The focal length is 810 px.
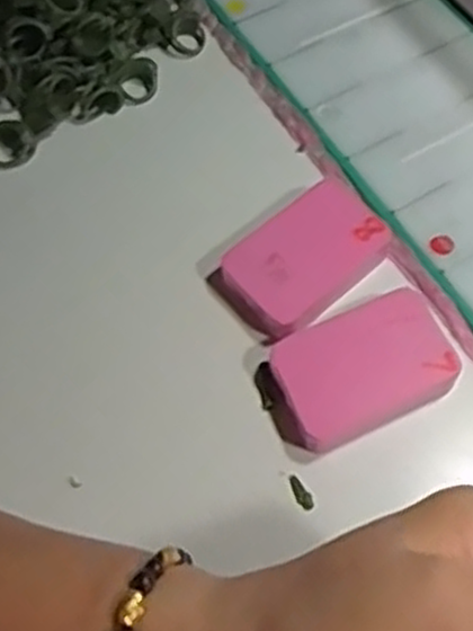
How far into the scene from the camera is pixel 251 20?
0.441 meters

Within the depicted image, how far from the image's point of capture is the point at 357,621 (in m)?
0.204

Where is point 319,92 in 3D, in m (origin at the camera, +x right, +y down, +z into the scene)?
(0.044, -0.119, 0.416)

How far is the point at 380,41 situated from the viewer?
431mm

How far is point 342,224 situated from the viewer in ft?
1.206

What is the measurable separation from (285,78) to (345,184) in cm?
7.6

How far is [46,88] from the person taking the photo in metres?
0.412

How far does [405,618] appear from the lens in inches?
7.78

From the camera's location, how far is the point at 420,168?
0.395 metres

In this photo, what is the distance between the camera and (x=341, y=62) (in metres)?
0.425

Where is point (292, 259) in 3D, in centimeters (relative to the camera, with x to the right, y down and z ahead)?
(2.5, -2.6, 36.3)

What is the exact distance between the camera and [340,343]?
346mm

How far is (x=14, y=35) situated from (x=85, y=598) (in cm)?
29.6

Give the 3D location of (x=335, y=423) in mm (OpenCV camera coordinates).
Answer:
(40, 41, 336)
